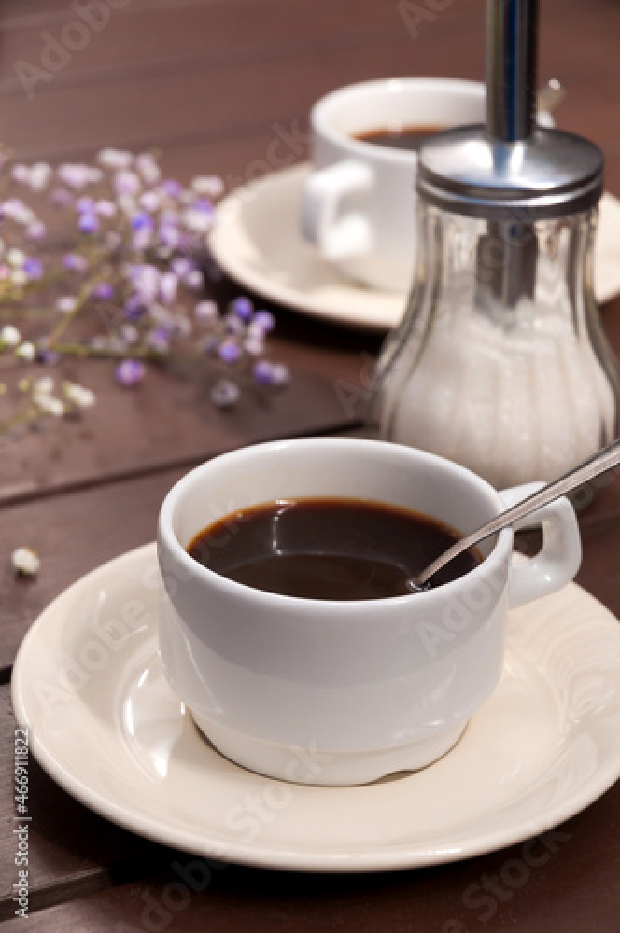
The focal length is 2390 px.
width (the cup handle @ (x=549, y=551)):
0.7 inches
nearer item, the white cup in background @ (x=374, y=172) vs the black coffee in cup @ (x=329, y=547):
The black coffee in cup
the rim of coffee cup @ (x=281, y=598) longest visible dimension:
3.4 inches
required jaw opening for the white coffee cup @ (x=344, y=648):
3.3 inches
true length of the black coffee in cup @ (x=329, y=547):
2.9 inches
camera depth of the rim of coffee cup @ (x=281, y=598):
21.9 inches
